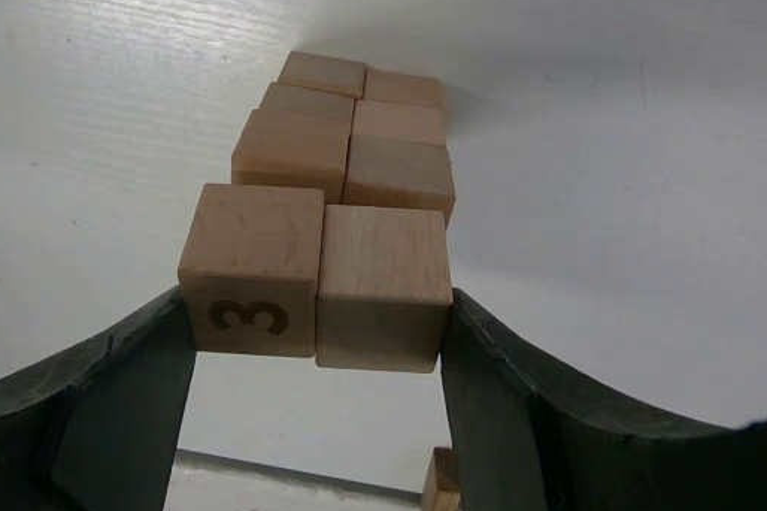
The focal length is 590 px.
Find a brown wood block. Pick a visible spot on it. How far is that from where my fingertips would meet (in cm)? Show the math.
Where the fingertips would meet: pixel (317, 300), depth ≈ 14.9 cm
Brown wood block: pixel (391, 174), depth ≈ 15.9 cm
Forward = object depth - fingertip depth = 15.9 - 14.9 = 1.0 cm
Right of the fingertips ≈ 2.0 cm
Down from the fingertips ≈ -3.3 cm
Distance = √(forward² + right² + down²) = √(1.0² + 2.0² + (-3.3)²) = 4.0 cm
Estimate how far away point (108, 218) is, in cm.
27.9
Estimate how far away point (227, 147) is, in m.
0.252
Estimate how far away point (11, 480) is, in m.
0.066
